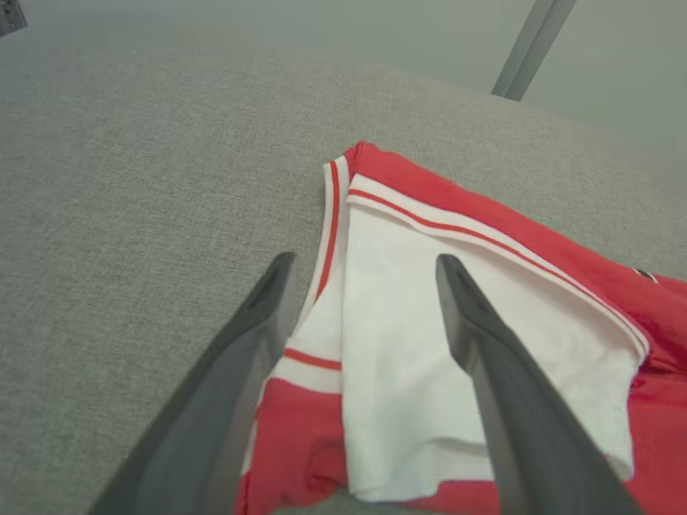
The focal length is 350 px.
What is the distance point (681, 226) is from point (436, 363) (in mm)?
274

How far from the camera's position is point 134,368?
14.2cm

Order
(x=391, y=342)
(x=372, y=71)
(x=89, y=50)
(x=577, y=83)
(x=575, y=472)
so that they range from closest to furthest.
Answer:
(x=575, y=472) → (x=391, y=342) → (x=89, y=50) → (x=372, y=71) → (x=577, y=83)

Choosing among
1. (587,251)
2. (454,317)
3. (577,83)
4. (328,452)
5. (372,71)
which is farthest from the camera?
(577,83)

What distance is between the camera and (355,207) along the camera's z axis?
17.9cm

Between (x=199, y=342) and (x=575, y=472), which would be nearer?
(x=575, y=472)

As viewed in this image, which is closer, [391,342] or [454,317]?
[454,317]

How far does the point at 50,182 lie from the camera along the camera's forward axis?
185mm

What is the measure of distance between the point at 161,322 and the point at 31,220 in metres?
0.089

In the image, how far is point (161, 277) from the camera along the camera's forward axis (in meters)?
0.164

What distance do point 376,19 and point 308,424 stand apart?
27.45 inches

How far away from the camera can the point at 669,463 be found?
14.1cm

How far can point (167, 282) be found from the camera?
163mm

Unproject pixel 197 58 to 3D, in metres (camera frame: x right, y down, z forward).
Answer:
(-0.125, -0.172, 0.296)

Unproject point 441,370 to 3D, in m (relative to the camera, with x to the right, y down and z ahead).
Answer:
(0.041, 0.047, 0.145)

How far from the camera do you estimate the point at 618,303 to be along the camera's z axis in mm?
168

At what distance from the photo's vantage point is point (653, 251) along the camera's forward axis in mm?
235

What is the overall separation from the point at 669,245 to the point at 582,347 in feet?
0.545

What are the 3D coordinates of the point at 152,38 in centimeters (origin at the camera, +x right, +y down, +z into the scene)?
(-17.5, -20.0, 31.2)

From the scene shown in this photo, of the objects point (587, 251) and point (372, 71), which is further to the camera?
point (372, 71)

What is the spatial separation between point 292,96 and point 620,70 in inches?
28.25

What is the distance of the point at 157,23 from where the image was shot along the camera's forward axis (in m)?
0.342

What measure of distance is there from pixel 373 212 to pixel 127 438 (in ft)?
0.461
